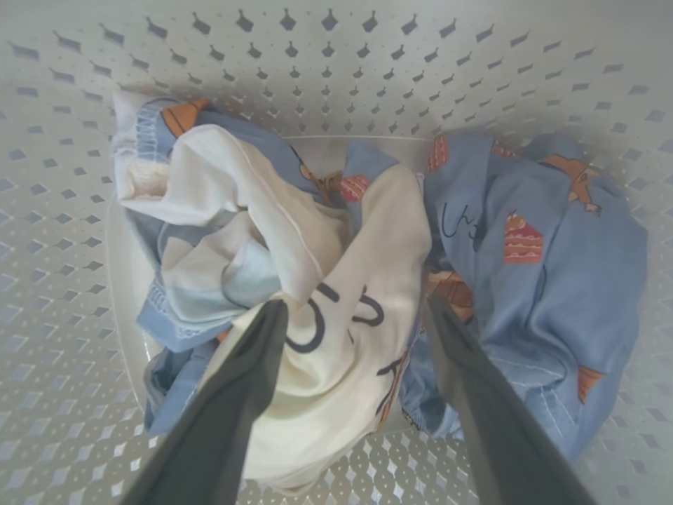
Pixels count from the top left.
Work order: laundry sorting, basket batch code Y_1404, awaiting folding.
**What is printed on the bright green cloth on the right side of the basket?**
The cloth on the right is blue, not green, and its print includes what looks like a slice of cake.

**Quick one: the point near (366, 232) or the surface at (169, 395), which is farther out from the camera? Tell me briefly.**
The surface at (169, 395), it's more distant.

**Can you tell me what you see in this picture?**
I see a pale, perforated basket holding crumpled blue and cream fabric items, with two dark gripper fingers reaching in from the bottom.

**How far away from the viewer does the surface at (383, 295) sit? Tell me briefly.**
13.5cm or so.

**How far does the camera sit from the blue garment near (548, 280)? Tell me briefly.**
It's roughly 12.1cm from the lens.

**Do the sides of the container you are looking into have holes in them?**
Yes, the sides are covered with rows of small holes.

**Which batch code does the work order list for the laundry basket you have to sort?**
The work order lists batch code Y_1404.

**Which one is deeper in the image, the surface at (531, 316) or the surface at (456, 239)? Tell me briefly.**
The farther one is the surface at (456, 239).

